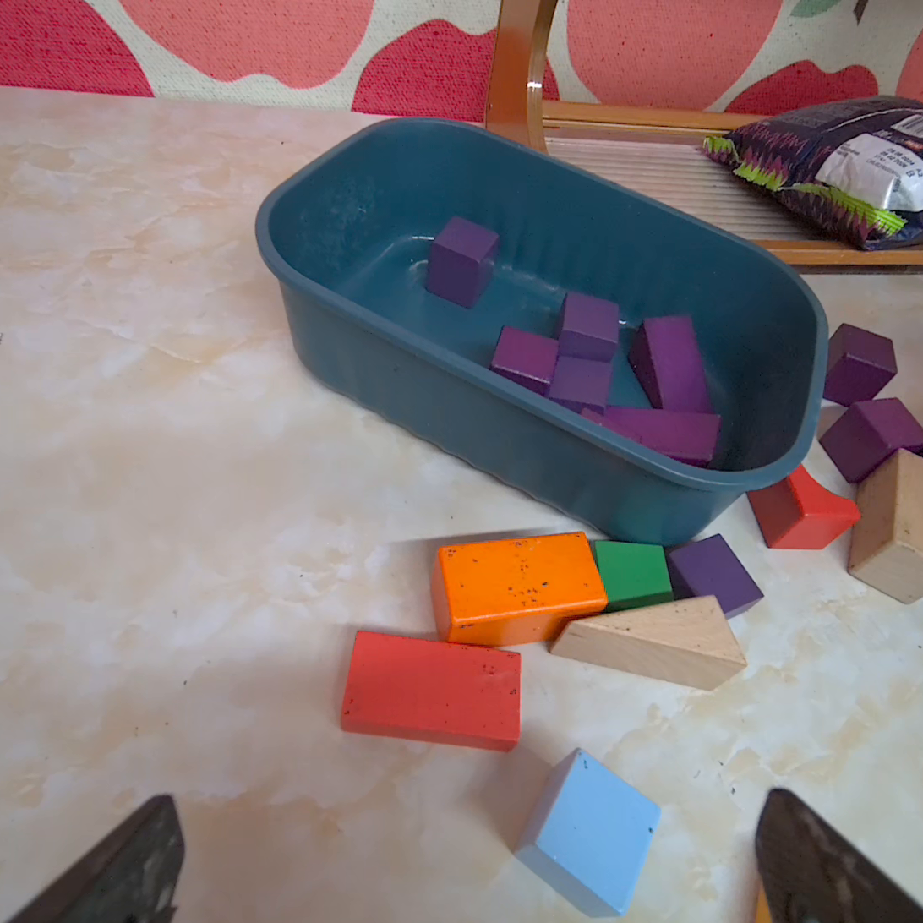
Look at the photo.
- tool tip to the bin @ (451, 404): 6.3 in
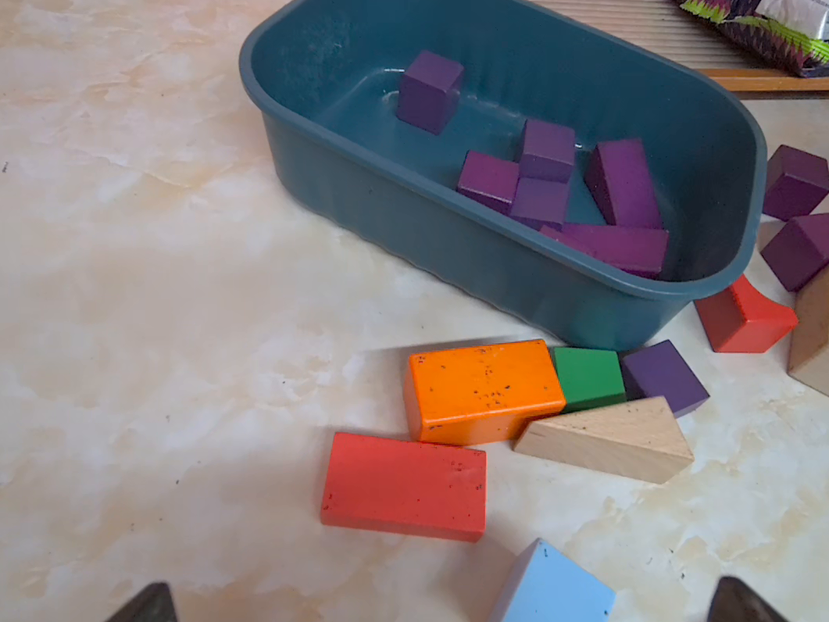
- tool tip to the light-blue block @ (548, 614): 3.4 in
